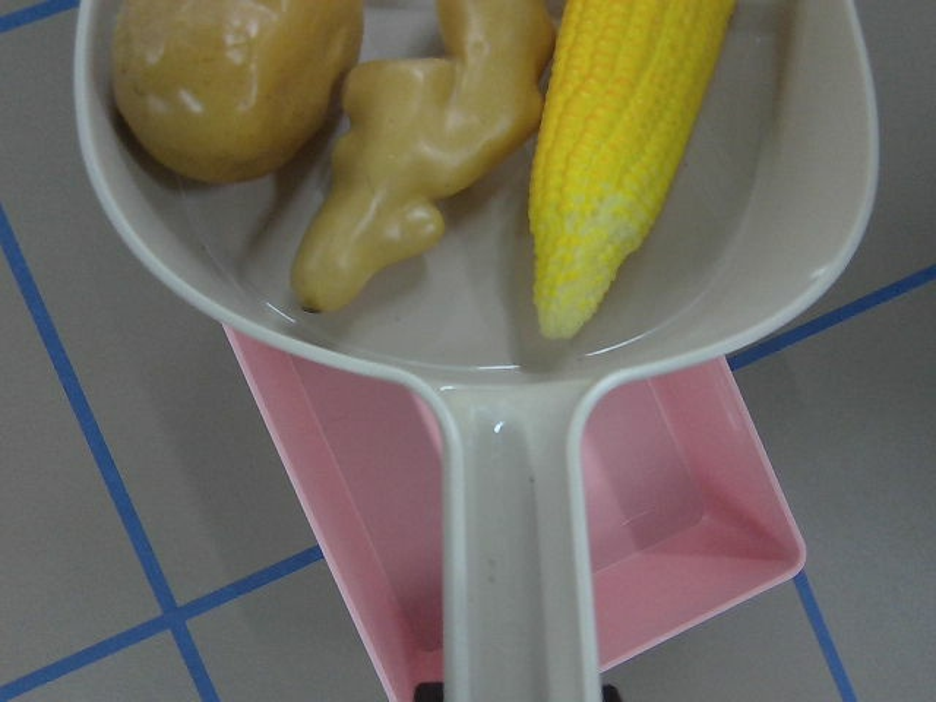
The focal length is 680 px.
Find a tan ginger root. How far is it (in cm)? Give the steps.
Location: (433, 120)
Opposite edges: (346, 86), (462, 188)
Apparent size = √((462 − 346)² + (188 − 86)²) = 154 px
Actual size ≈ 4.0 cm
Depth = focal length × actual size ÷ apparent size = 680 × 4.0 ÷ 154 = 17.7 cm
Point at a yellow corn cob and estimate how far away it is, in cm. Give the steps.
Location: (635, 59)
Opposite edges: (538, 138), (673, 178)
Apparent size = √((673 − 538)² + (178 − 138)²) = 141 px
Actual size ≈ 3.9 cm
Depth = focal length × actual size ÷ apparent size = 680 × 3.9 ÷ 141 = 18.8 cm
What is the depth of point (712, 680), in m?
0.482
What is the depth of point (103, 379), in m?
0.440
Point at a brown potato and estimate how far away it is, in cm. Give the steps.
Location: (225, 84)
Opposite edges: (114, 91), (334, 91)
Apparent size = 334 − 114 = 220 px
Actual size ≈ 5.4 cm
Depth = focal length × actual size ÷ apparent size = 680 × 5.4 ÷ 220 = 16.7 cm
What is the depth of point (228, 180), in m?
0.179
